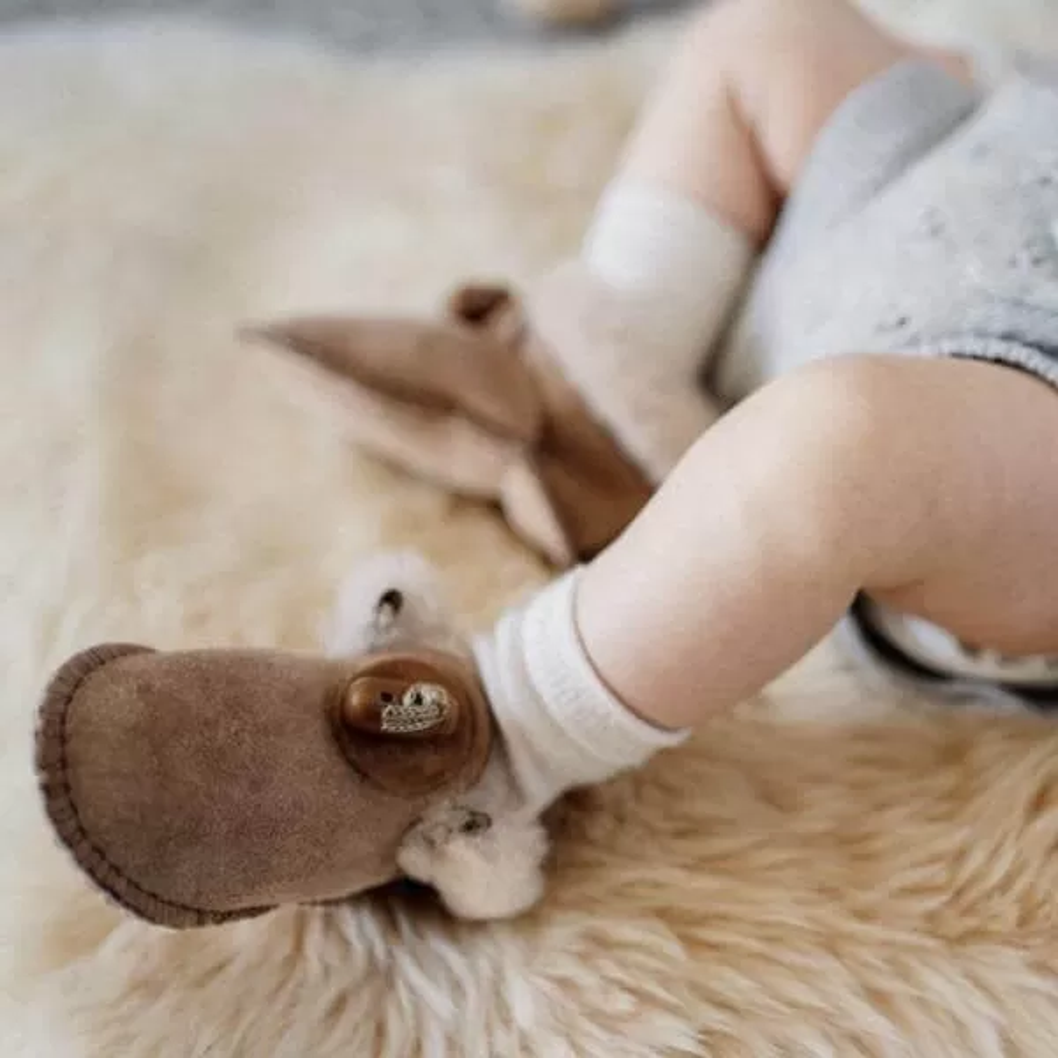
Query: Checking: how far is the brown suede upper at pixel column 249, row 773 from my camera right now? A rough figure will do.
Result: 0.44 meters
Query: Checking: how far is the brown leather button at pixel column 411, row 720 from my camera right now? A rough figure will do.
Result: 0.45 meters
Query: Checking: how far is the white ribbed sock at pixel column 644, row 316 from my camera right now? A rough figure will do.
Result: 0.56 meters
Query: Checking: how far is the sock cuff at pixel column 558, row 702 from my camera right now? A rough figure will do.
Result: 0.46 meters
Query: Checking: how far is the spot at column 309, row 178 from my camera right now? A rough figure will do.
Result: 0.70 meters
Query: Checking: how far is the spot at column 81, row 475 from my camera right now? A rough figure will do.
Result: 0.57 meters
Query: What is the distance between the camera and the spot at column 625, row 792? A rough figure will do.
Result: 0.49 meters
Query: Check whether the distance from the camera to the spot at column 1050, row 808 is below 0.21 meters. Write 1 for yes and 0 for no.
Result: 0
